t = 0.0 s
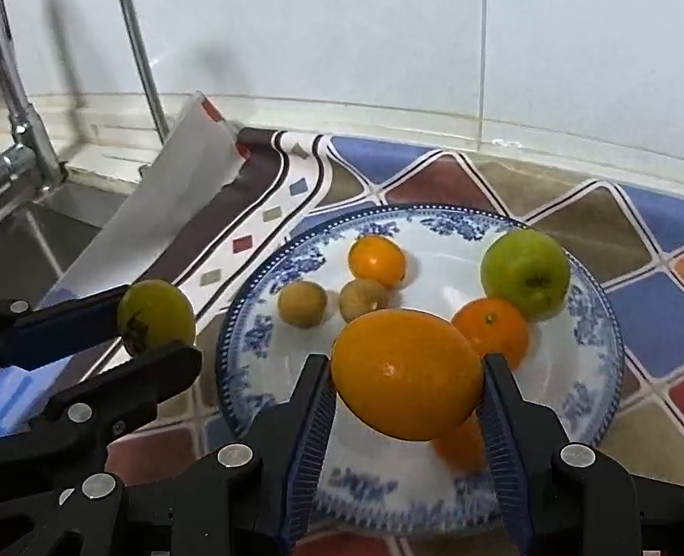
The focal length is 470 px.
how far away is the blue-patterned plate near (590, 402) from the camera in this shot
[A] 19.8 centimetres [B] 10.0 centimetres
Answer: A
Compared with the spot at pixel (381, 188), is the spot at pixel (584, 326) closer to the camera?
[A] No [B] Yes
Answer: B
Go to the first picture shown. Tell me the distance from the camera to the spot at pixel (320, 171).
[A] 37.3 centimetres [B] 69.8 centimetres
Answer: A
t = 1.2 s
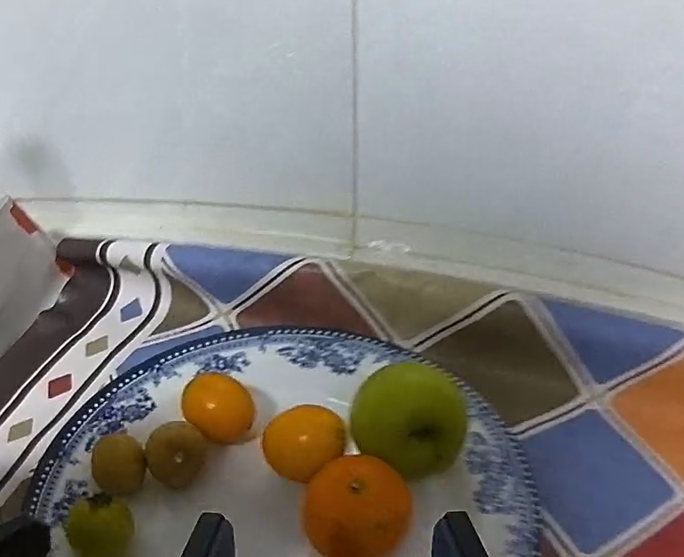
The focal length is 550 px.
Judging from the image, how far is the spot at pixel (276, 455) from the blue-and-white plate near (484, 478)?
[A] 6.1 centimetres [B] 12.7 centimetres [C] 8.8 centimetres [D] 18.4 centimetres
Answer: C
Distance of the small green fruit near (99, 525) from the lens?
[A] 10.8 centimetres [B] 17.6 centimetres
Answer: B
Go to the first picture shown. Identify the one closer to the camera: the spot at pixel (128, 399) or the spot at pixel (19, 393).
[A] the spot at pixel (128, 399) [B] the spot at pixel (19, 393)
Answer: A
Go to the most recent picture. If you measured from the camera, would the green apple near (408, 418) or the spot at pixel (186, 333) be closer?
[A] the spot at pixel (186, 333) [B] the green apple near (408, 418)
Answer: B
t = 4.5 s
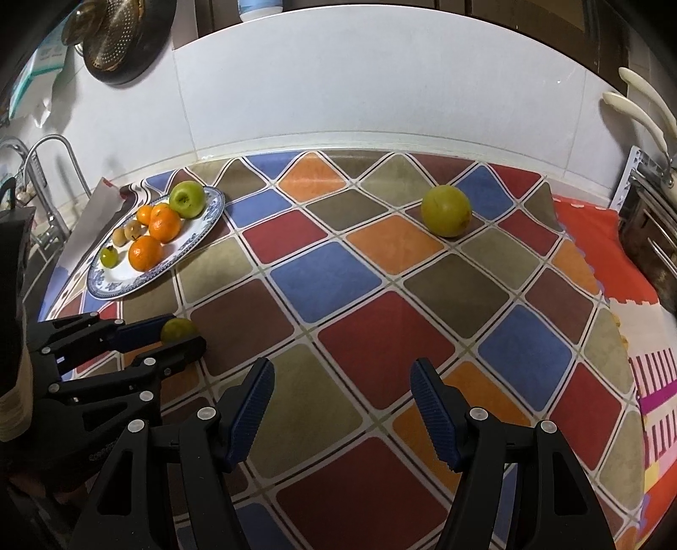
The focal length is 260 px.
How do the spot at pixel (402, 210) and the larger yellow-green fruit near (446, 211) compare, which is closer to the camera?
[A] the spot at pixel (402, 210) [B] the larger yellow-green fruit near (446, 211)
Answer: B
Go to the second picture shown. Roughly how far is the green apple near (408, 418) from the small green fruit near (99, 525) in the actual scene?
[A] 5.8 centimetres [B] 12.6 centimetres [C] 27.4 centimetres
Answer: B
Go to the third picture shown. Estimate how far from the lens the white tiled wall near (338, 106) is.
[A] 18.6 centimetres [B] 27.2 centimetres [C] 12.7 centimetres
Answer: B
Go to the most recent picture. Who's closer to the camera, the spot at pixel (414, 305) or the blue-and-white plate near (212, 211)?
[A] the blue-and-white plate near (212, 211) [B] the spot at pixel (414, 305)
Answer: B
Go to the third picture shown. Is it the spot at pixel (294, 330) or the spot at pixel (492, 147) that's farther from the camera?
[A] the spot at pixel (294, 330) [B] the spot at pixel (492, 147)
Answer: B
